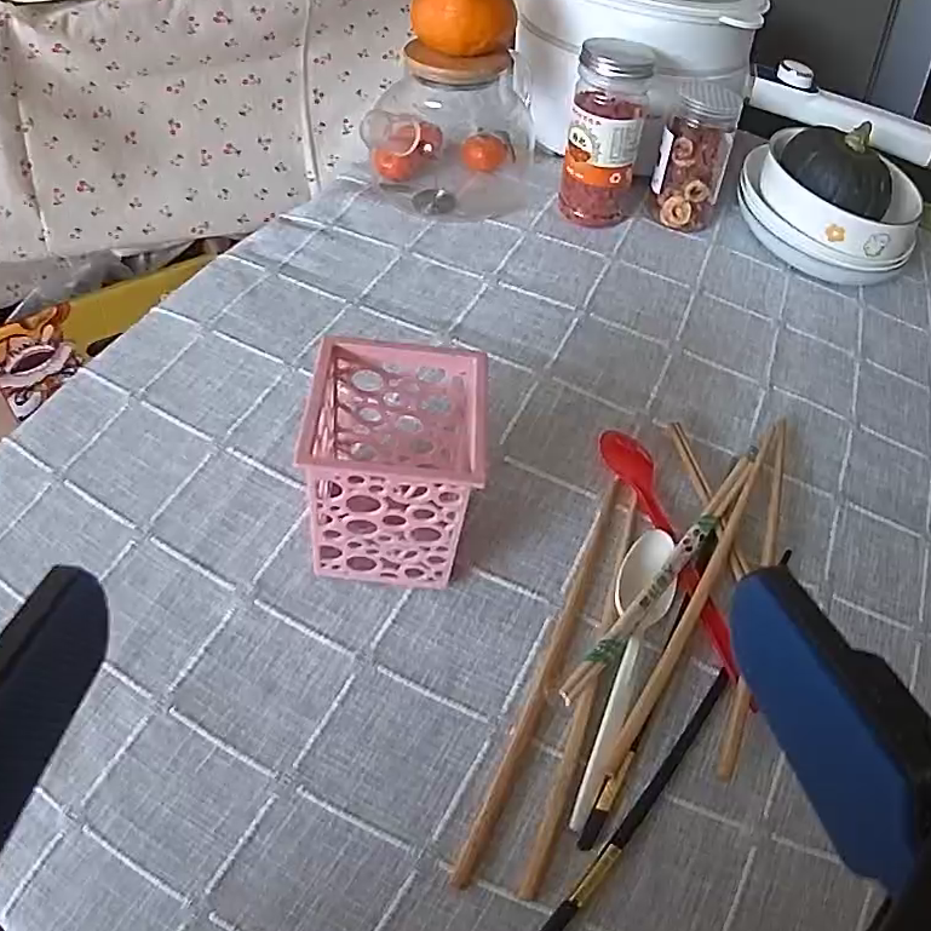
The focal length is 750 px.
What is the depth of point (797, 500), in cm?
40.5
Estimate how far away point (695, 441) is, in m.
0.436
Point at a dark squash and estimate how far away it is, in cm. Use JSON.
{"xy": [835, 167], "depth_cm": 50.2}
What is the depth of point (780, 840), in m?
0.262
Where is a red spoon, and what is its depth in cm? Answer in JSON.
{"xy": [620, 450], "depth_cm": 41.7}
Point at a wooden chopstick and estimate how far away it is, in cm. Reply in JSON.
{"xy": [593, 544], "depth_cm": 37.8}
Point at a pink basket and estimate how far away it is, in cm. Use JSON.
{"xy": [365, 506], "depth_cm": 31.7}
